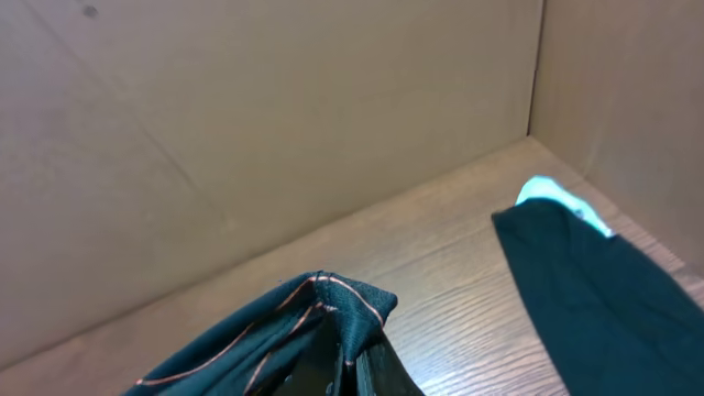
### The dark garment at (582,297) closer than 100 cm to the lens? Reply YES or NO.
YES.

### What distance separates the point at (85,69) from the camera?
43.2 cm.

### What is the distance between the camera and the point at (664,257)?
55.6 cm.

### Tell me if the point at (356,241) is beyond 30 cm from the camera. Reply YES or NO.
YES.

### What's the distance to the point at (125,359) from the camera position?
72.3 cm.

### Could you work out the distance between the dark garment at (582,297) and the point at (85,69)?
75.8 cm.

